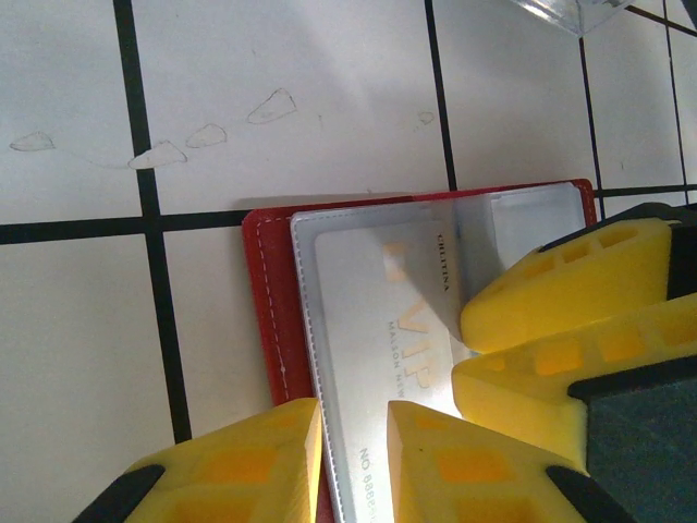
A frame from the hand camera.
- How far away does the surface at (263, 53) sit from the point where this was shot (centimetres)? Leave out the unit.
= 11.6
- How far is the surface at (263, 53) away from the surface at (522, 355) (centimetres)? Leave out the unit.
= 10.3
- How far does the surface at (148, 385) lie from the point of view of this shot (centimetres)? Leave out the unit.
= 9.7
- distance from camera to the surface at (679, 491) (centimetres)? Leave out the unit.
= 7.8
- distance from camera to the surface at (525, 406) (centimetres)? Leave out the unit.
= 8.9
- For this image, determine the depth of the surface at (522, 355). (in centimetres) Leave out the unit.
= 10.1
